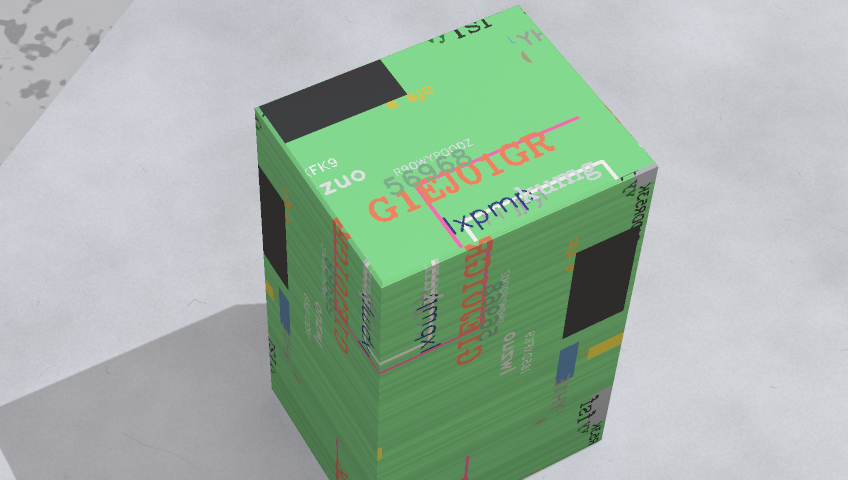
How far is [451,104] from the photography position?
16.50 inches

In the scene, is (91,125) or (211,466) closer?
(211,466)

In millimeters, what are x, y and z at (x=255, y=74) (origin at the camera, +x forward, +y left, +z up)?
(589, 56, 55)

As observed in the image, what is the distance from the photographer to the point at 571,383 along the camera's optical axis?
46.7 centimetres

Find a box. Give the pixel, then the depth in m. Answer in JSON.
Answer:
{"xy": [449, 257], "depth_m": 0.391}

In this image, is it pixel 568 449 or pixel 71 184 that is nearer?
pixel 568 449

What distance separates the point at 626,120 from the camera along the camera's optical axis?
58.2cm

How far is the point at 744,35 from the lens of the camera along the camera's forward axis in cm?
60.9

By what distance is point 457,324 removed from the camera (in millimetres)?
413

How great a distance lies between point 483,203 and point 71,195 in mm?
198

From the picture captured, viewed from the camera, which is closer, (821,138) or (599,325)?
(599,325)

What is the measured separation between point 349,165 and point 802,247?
0.199 m

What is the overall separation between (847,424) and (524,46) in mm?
161

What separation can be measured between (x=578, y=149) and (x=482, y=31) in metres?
0.044

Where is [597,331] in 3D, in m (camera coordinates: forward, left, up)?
(0.453, -0.045, -0.024)

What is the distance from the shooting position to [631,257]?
1.426 ft

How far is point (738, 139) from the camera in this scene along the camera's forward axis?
57.8 centimetres

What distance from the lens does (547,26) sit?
60.8 centimetres
